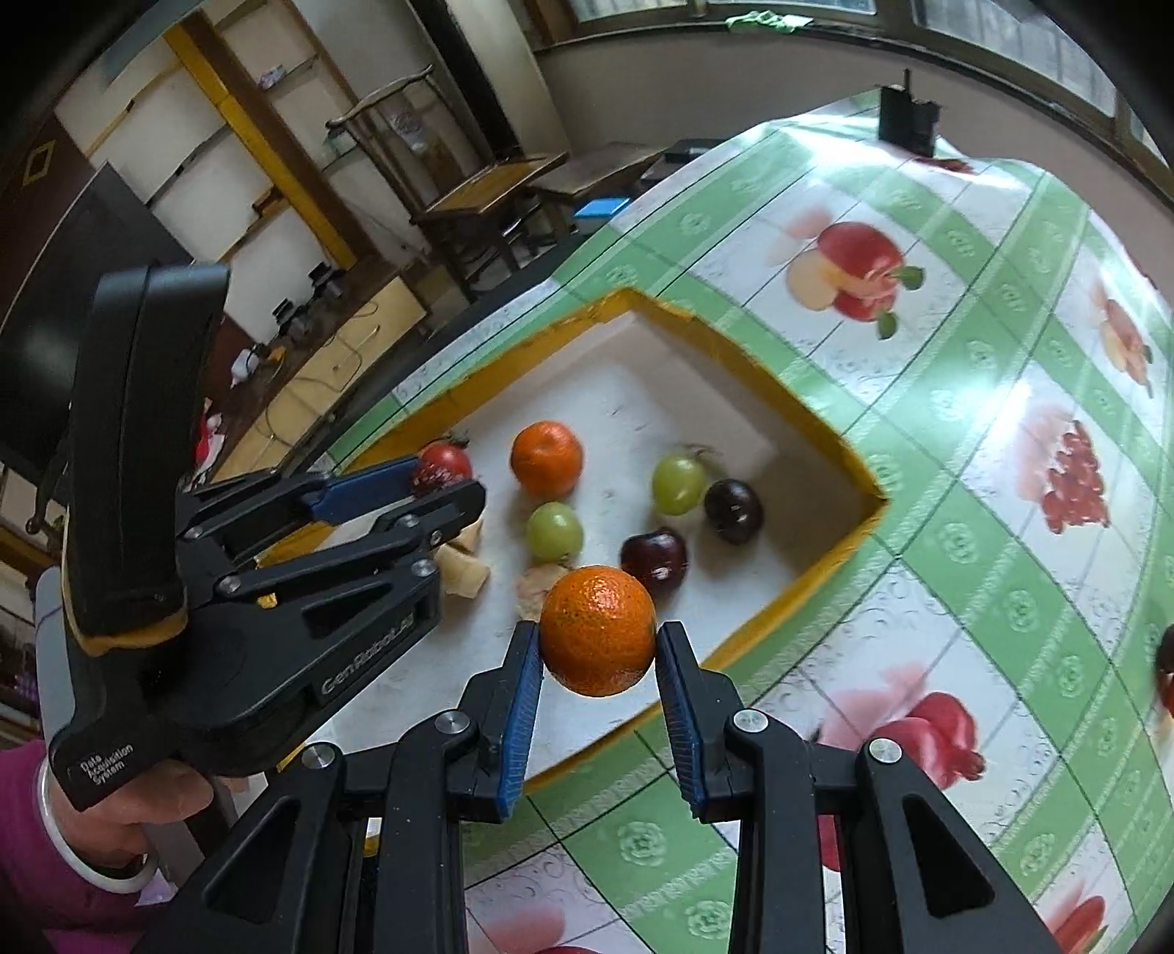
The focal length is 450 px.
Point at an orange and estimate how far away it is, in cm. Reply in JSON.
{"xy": [596, 627], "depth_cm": 11.0}
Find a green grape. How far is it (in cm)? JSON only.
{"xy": [552, 528], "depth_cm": 19.9}
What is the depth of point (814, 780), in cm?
6.3
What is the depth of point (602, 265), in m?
0.28
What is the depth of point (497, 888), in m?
0.16
